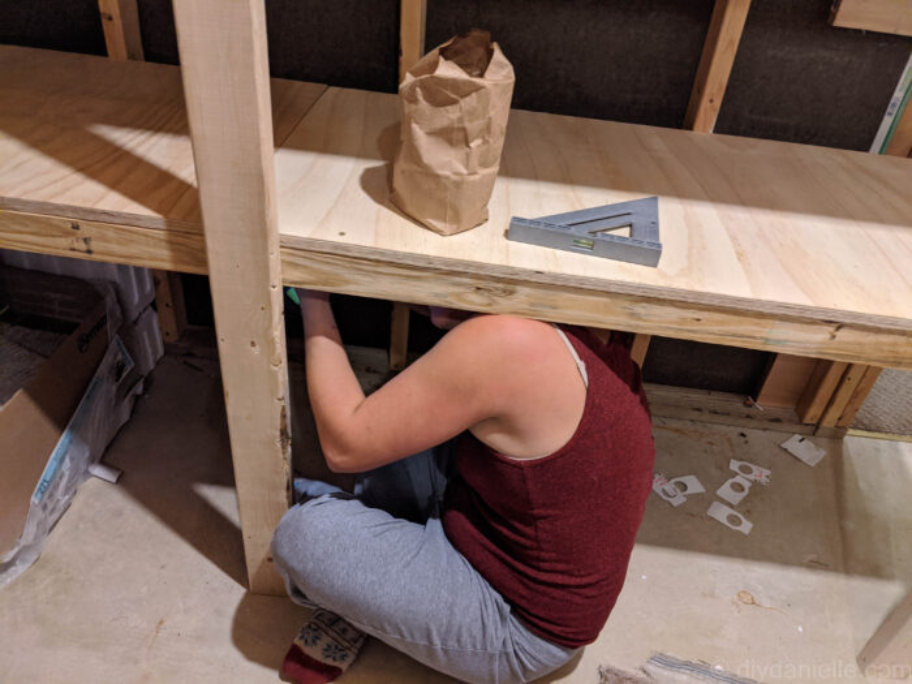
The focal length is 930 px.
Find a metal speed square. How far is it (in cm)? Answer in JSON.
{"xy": [598, 231], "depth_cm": 118.1}
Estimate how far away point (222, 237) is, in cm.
110.9
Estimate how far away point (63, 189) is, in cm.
117.7
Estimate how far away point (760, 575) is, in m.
1.683
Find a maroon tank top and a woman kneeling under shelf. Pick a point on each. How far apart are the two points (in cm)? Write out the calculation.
Maroon tank top: pixel (560, 506), depth ≈ 124.5 cm
Woman kneeling under shelf: pixel (468, 498), depth ≈ 138.9 cm
Difference in the image plane ≈ 12.3 cm
Depth difference = 138.9 - 124.5 = 14.4 cm
Total distance = √(difference in the image plane² + depth difference²) = √(12.3² + 14.4²) = 18.9 cm
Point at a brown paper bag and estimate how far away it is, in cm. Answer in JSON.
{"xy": [451, 133], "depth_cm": 107.7}
